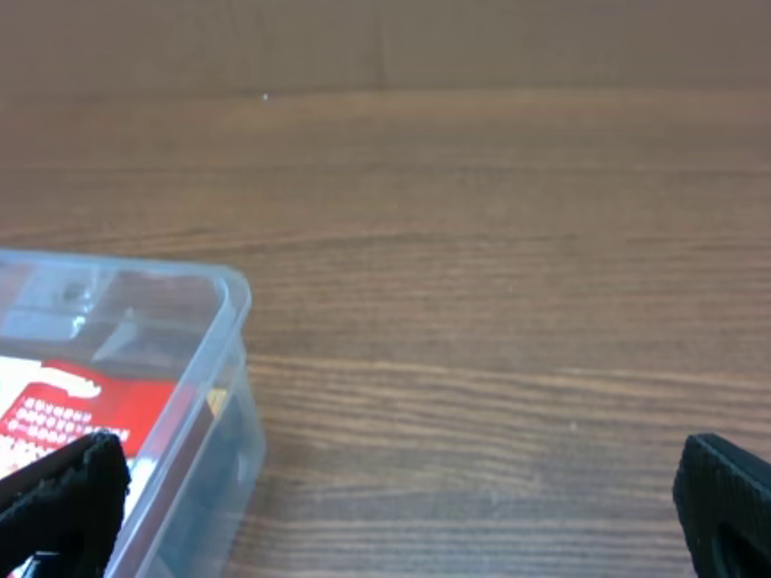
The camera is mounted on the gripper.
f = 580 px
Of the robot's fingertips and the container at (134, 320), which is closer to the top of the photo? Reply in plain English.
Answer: The container at (134, 320) is closer to the top edge than the robot's fingertips.
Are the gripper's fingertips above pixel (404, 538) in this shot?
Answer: Yes.
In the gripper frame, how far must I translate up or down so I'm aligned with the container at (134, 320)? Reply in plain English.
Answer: You'd move 6.3 cm down.
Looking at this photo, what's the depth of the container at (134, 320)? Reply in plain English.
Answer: Looks like 25.9 cm.
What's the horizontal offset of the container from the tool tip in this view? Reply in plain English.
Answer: About 11.7 cm left.
